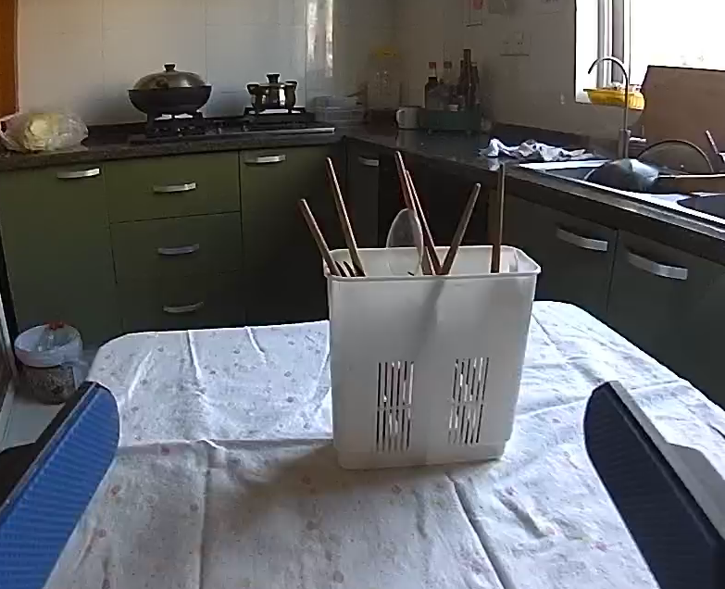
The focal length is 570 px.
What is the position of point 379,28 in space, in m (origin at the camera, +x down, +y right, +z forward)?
(-1.259, 0.084, 2.503)

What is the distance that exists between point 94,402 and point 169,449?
0.359 metres

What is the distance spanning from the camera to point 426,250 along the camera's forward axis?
1.364ft

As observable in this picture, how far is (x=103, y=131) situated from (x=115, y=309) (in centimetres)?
72.5

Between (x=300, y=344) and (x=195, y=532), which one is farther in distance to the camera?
(x=300, y=344)

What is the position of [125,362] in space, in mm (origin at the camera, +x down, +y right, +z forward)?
(77, -250, 568)

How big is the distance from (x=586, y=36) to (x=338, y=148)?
969 millimetres

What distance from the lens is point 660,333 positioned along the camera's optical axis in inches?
34.01

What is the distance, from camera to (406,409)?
40.3cm

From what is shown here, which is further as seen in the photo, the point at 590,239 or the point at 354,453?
the point at 590,239

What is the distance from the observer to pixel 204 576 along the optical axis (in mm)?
314

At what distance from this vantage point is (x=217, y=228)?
6.471ft

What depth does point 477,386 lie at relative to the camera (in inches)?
15.79

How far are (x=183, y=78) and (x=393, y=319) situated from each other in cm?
186.9

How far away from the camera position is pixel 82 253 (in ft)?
5.930

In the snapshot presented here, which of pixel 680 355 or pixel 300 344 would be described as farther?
pixel 680 355

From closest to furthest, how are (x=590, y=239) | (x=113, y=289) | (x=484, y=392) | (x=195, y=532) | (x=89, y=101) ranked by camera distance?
(x=195, y=532) < (x=484, y=392) < (x=590, y=239) < (x=113, y=289) < (x=89, y=101)

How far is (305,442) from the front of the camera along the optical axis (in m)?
0.455

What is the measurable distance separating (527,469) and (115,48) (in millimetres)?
2329

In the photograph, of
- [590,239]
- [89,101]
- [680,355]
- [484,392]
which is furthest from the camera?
[89,101]

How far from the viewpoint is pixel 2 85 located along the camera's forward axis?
5.764 ft

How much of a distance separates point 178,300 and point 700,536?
2.077 m

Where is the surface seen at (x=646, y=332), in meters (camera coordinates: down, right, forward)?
(0.076, 0.487, 0.894)
